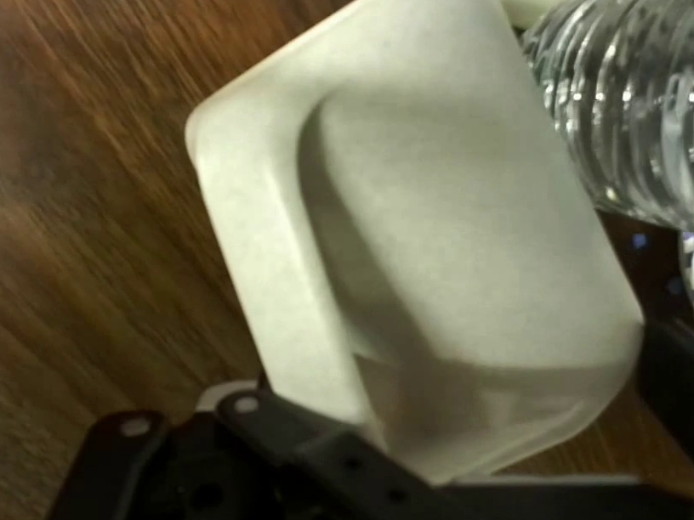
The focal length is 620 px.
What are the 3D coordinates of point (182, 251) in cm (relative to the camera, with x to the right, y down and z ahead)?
(-4.9, -0.2, 18.8)

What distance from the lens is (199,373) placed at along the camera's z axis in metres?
0.200

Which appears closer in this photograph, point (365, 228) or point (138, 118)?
point (365, 228)

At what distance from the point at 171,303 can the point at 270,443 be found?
0.099m

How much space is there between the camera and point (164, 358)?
195 mm

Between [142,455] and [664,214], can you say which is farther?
[664,214]

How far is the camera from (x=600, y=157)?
154 mm

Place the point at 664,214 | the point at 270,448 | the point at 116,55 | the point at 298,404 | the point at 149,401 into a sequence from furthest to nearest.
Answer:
the point at 149,401
the point at 116,55
the point at 664,214
the point at 298,404
the point at 270,448

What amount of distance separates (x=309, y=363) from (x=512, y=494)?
4.4 centimetres

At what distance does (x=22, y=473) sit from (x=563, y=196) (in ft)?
0.577

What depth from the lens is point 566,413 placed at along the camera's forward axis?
0.142 meters

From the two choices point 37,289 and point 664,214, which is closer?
point 664,214

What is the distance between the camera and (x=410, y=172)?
12.9 centimetres

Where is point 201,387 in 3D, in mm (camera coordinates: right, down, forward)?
(-47, 41, 201)

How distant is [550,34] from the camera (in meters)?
0.178

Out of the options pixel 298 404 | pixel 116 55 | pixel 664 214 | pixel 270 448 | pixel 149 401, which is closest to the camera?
pixel 270 448

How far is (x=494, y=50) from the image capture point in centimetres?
13.1

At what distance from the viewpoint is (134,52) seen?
17.2cm

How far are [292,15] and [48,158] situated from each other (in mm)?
79

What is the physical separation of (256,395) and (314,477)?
32mm

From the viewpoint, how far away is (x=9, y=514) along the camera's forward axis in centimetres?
19.5

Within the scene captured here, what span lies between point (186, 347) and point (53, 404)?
4.2cm

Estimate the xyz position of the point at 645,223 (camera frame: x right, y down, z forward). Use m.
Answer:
(0.113, -0.014, 0.233)
